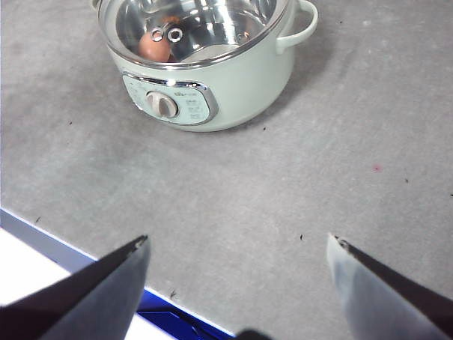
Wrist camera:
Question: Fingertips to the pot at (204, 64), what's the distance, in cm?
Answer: Approximately 27.3 cm

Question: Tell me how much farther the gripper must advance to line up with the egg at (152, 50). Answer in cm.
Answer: Approximately 37.5 cm

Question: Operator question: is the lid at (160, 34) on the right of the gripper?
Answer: No

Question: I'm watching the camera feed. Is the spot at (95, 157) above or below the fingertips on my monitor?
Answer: Above

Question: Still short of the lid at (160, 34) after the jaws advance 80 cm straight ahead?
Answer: No

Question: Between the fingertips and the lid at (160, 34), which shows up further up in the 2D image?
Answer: The lid at (160, 34)

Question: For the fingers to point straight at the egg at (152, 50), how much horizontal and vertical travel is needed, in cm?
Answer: 12.5 cm to the left, 6.8 cm up

